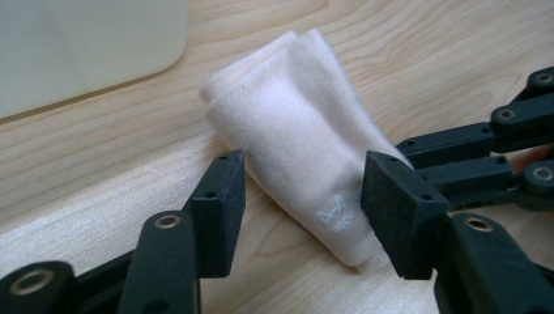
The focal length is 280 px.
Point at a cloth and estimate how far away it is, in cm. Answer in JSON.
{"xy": [285, 113], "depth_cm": 9.3}
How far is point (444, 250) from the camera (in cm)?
6.4
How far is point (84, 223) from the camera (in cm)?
10.3
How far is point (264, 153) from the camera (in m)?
0.092
